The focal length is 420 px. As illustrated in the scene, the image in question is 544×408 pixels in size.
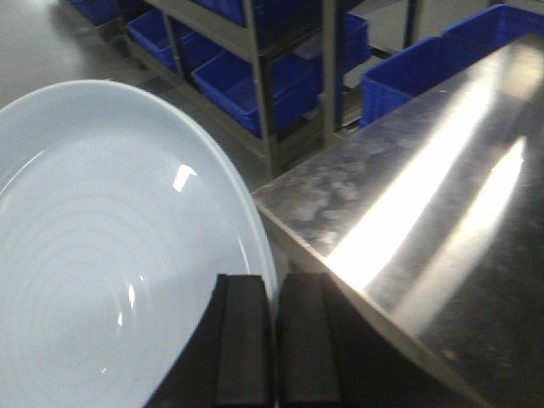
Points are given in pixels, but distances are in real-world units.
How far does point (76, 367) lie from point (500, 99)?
573 millimetres

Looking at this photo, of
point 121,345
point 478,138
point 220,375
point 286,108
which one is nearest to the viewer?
point 220,375

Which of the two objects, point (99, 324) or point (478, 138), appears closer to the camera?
point (99, 324)

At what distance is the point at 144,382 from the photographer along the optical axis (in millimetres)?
159

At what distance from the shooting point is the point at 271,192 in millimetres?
442

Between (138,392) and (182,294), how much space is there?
39 millimetres

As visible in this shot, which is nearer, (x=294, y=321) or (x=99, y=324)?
(x=294, y=321)

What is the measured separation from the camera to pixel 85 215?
0.598ft

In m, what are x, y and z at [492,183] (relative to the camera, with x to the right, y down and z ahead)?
(0.225, -0.007, 0.432)

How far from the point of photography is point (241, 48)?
1462 mm

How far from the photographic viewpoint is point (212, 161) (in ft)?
0.497

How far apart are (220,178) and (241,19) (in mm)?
1425

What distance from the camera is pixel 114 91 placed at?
0.561 ft

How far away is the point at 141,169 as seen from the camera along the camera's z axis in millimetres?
175

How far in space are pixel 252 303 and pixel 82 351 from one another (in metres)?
0.107

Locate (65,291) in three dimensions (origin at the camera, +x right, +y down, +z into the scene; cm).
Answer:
(-8.7, 4.3, 17.8)

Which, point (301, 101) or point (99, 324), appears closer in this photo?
point (99, 324)

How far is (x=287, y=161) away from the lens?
1690mm

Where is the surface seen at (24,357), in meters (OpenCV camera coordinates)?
(-0.102, 0.069, 0.174)

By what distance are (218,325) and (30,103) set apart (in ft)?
0.476

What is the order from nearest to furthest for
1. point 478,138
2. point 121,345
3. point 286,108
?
point 121,345
point 478,138
point 286,108

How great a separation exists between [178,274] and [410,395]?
112 mm

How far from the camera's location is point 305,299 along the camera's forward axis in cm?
10.1
